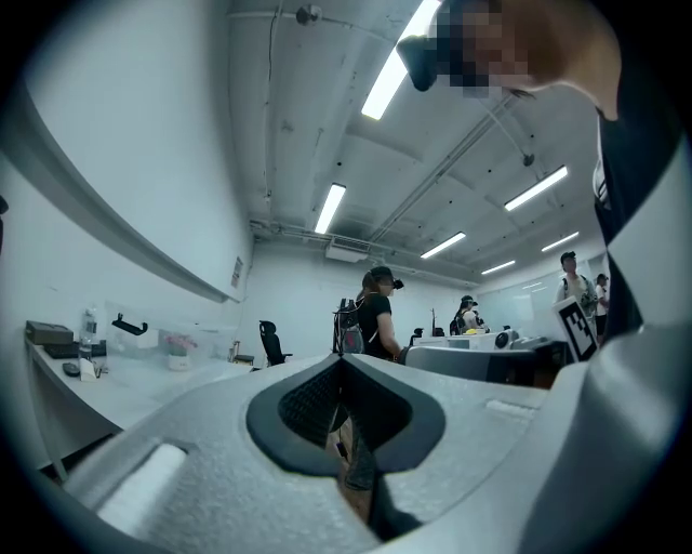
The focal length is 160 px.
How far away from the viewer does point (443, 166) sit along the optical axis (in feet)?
6.736

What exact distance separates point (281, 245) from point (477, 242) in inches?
238.70

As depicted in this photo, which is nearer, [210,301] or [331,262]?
[210,301]

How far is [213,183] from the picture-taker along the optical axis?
1455 mm

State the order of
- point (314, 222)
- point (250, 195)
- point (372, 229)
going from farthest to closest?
point (372, 229) → point (314, 222) → point (250, 195)

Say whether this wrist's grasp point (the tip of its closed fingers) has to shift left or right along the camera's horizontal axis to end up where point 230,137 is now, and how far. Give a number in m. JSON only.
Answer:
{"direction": "left", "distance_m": 1.387}

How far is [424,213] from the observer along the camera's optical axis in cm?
349.4

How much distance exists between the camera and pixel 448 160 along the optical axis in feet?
6.374

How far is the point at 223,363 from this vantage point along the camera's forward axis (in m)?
0.921

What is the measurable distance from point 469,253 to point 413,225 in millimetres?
3206

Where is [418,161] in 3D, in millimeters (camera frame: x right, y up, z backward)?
(1235, 1787, -2147)

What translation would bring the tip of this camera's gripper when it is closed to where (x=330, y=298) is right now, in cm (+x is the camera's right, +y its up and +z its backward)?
(-28.1, -54.9, -392.6)

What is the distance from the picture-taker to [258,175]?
2117 mm

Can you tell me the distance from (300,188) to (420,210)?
2652 millimetres

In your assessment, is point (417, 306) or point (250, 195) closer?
point (250, 195)

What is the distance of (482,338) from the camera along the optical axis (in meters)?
1.021

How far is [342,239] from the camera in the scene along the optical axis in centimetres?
368.6

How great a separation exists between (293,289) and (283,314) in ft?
2.073

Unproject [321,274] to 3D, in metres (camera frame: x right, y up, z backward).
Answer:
(-0.502, -0.006, -4.147)

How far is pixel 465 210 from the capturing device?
3201mm

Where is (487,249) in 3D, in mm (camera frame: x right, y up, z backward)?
(5315, 899, -4747)

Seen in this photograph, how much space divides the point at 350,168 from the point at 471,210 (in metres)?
3.096

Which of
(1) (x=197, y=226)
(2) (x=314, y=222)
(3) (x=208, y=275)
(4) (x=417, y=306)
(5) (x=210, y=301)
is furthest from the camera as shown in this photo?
(4) (x=417, y=306)

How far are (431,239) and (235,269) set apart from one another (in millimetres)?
5059

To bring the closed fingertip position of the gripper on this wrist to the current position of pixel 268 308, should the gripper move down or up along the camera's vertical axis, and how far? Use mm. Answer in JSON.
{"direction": "down", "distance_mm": 747}

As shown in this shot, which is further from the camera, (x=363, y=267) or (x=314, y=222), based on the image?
(x=363, y=267)

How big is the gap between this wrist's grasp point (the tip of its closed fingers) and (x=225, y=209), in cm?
264.4
